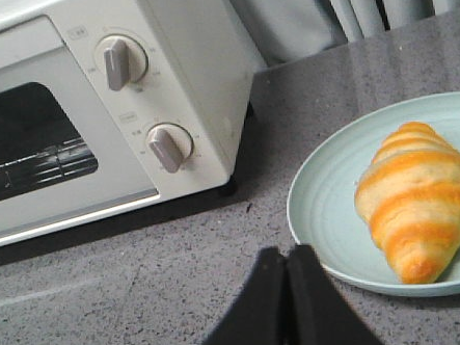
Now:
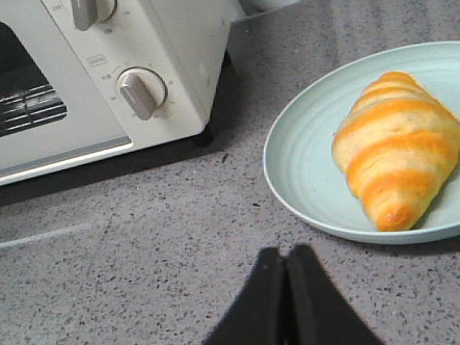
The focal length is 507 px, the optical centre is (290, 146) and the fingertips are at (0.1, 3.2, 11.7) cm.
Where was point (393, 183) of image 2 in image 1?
[416, 235]
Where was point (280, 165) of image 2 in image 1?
[304, 216]
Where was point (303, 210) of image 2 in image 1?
[327, 261]
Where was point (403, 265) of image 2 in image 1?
[429, 318]
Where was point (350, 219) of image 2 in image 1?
[374, 271]
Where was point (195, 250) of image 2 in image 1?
[221, 302]
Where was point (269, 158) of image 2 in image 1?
[292, 209]
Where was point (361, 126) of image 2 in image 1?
[383, 177]
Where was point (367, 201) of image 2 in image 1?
[391, 252]
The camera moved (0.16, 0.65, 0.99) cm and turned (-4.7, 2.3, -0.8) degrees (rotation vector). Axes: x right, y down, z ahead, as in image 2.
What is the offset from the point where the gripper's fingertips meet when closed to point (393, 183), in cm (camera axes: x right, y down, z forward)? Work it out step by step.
In image 1: (416, 235)
Lens distortion: small, but the point shifts too little to triangulate reliably
Depth ≈ 28.7 cm
Right of the camera = (x − centre x) × depth / focal length = (393 − 290) × 28.7 / 507 = 5.8 cm
Down from the camera = (y − centre y) × depth / focal length = (183 − 146) × 28.7 / 507 = 2.1 cm
From the fingertips = (right, down, depth) − fingertips = (5.8, 2.1, 28.7) − (0.1, 3.2, 11.7) = (5.7, -1.1, 17.0) cm
If I closed now, would that point be between the fingertips? no
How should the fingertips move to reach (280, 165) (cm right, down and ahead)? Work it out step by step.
In image 1: (304, 216)
Lens distortion: small
Without the rotation = (304, 216) rotated by (4.7, -2.3, 0.8) degrees = (283, 174)
Disparity in y = 174 − 165 = 9 px, too small to triangulate
Depth ≈ 36.7 cm
Right of the camera = (x − centre x) × depth / focal length = (280 − 290) × 36.7 / 507 = -0.7 cm
Down from the camera = (y − centre y) × depth / focal length = (165 − 146) × 36.7 / 507 = 1.4 cm
From the fingertips = (right, down, depth) − fingertips = (-0.7, 1.4, 36.7) − (0.1, 3.2, 11.7) = (-0.8, -1.8, 25.0) cm
If I closed now, would that point be between the fingertips? no
